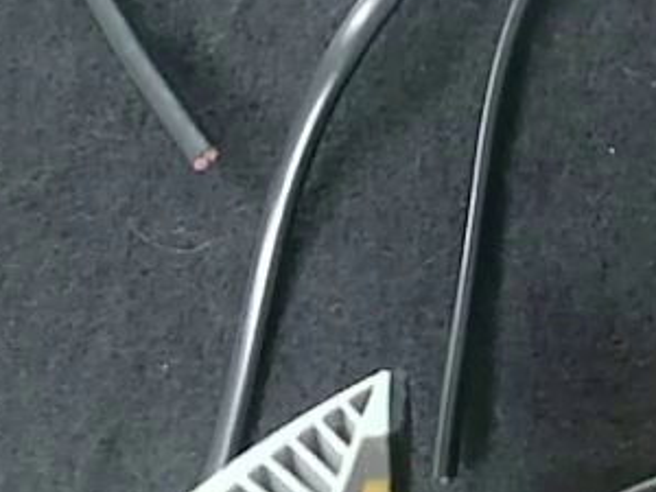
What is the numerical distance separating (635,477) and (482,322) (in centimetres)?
3.0

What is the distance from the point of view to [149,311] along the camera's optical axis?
0.161m

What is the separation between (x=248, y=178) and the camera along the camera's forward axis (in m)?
0.157

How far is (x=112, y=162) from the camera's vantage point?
0.167 meters

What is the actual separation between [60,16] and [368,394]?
9.2 centimetres

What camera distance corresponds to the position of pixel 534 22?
0.142m

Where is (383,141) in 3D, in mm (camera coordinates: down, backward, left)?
(-16, -149, -8)

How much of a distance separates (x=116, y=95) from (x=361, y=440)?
3.25 inches

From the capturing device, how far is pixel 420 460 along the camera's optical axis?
0.142m

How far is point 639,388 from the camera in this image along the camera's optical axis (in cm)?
13.1

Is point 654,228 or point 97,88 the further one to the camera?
point 97,88

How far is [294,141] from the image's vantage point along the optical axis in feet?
0.477

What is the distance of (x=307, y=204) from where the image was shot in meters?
0.153

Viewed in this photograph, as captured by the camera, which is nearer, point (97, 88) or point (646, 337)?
point (646, 337)

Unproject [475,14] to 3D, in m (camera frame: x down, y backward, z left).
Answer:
(-0.034, -0.145, -0.022)

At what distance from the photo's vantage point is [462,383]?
14.0cm

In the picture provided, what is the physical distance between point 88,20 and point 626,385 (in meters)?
0.105

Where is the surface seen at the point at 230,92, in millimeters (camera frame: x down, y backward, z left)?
(-24, -159, 15)

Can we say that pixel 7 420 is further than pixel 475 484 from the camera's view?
Yes

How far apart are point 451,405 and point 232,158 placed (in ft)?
0.170
